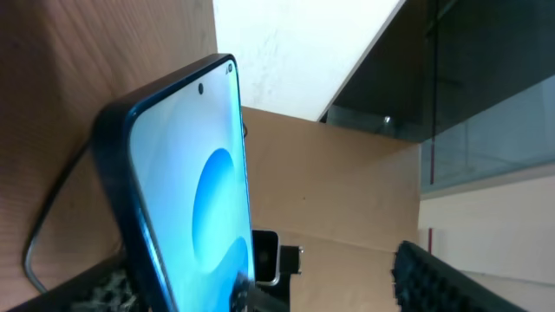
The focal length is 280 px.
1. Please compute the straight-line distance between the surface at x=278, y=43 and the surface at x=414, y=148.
~657 millimetres
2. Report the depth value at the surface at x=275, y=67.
~782 millimetres
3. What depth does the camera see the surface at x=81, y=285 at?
~62 millimetres
